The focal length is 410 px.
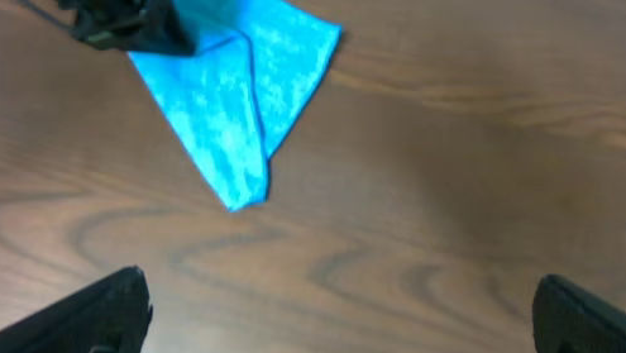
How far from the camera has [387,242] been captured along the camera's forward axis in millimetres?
411

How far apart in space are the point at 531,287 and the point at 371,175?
7.68 inches

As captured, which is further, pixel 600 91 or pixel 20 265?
pixel 600 91

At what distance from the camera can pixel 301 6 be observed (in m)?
0.505

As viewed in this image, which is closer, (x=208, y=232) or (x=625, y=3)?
(x=208, y=232)

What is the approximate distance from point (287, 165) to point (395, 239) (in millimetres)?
135

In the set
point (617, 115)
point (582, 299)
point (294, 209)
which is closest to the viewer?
point (582, 299)

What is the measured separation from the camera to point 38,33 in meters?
0.480

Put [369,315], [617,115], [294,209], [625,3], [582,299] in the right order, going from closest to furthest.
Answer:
[582,299], [369,315], [294,209], [617,115], [625,3]

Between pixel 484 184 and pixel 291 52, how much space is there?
265 millimetres

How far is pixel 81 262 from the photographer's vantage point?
39.9 cm

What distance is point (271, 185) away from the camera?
42.7 centimetres

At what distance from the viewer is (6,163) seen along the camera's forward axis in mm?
428

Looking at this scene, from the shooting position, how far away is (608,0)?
528mm

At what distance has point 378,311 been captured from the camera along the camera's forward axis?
39.0 cm

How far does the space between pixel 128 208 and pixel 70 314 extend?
1.213 ft

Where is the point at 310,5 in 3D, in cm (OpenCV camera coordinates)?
(-0.3, -21.5, 50.6)

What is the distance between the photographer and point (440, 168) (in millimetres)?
439

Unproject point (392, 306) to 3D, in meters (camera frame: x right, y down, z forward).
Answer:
(0.076, 0.123, 0.391)

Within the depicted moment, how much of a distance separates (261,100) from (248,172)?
8.9 centimetres

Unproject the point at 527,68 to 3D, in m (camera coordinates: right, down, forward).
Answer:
(0.267, -0.133, 0.485)

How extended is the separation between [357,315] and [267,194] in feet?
0.481
